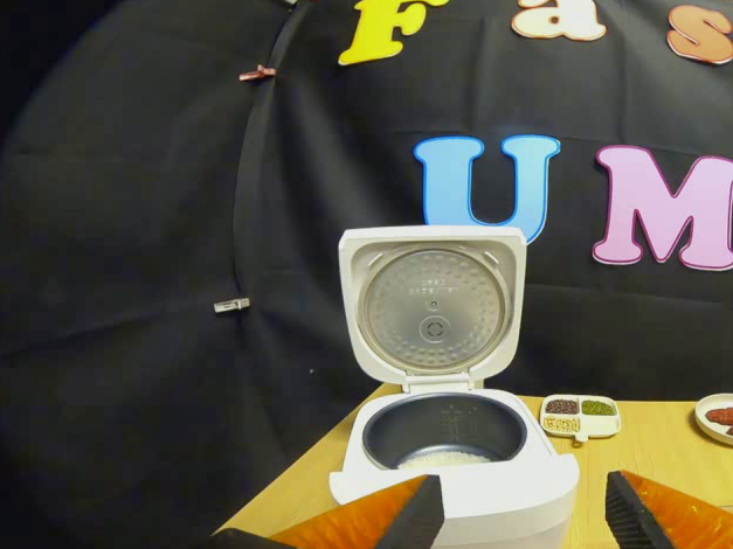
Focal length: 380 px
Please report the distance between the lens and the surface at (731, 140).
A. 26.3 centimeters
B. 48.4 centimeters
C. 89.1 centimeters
B. 48.4 centimeters
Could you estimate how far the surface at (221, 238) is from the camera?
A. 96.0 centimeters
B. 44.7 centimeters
A. 96.0 centimeters
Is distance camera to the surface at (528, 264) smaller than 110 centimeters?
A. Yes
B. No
A. Yes
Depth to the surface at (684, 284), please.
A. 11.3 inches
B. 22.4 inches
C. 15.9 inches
B. 22.4 inches
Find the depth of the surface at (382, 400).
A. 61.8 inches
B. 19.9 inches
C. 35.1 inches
B. 19.9 inches
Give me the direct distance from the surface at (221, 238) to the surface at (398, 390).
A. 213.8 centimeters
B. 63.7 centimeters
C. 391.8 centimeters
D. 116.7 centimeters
B. 63.7 centimeters
